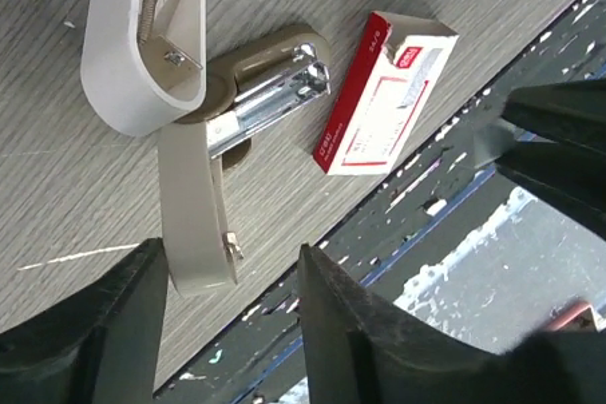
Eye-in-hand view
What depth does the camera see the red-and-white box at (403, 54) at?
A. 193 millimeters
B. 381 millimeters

A

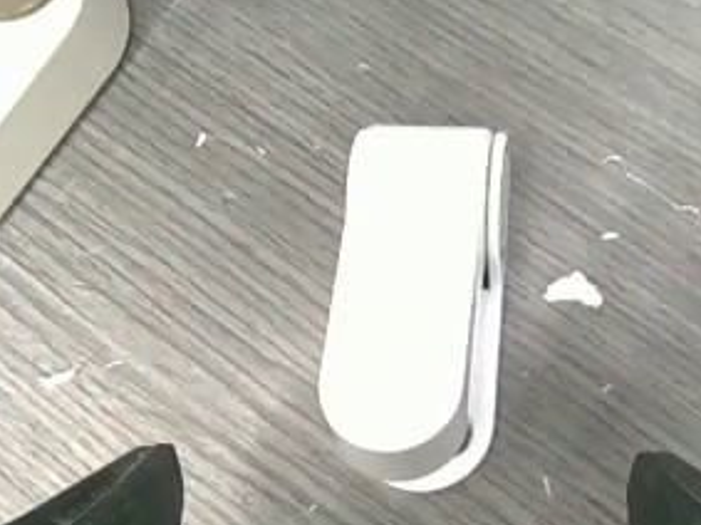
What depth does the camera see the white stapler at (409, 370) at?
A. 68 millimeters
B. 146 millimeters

B

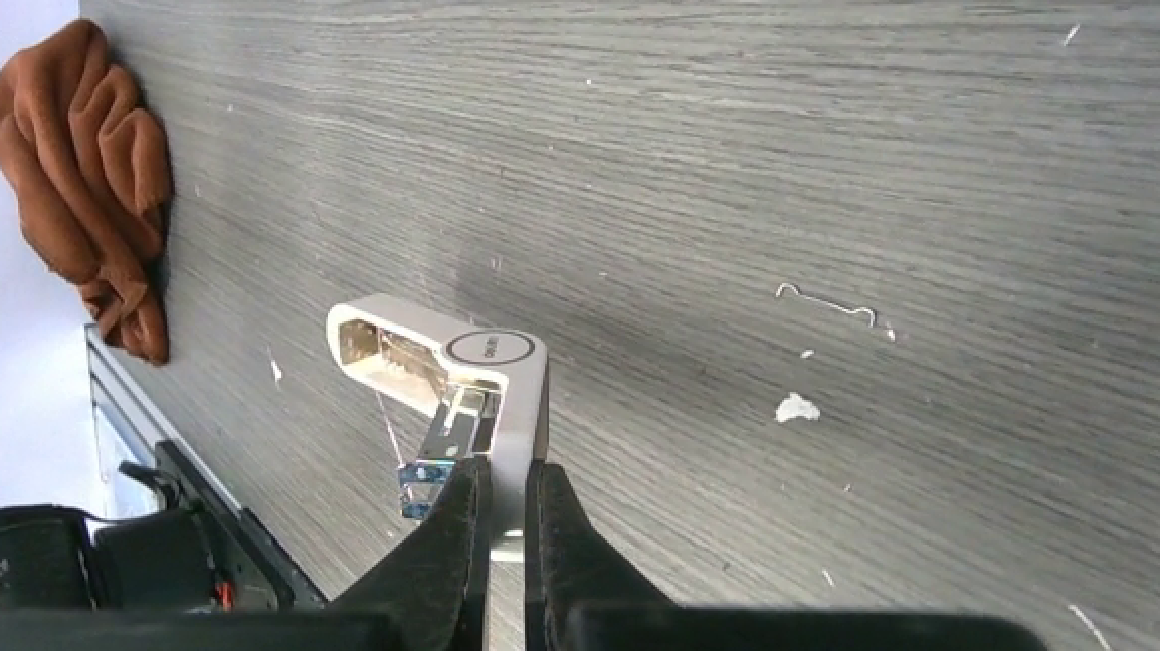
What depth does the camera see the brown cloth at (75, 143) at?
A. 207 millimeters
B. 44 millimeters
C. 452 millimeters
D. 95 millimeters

C

